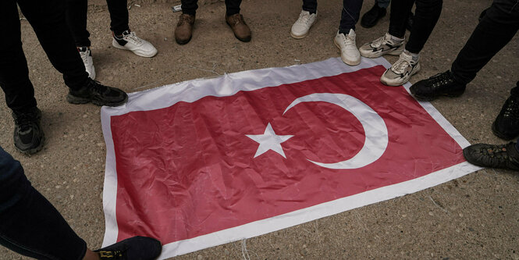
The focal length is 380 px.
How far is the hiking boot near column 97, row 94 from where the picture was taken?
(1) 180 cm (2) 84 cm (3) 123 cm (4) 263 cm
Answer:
(1)
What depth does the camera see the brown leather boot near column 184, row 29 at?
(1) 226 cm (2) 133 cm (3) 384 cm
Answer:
(1)
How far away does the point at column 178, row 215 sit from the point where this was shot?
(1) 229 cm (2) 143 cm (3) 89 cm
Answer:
(2)
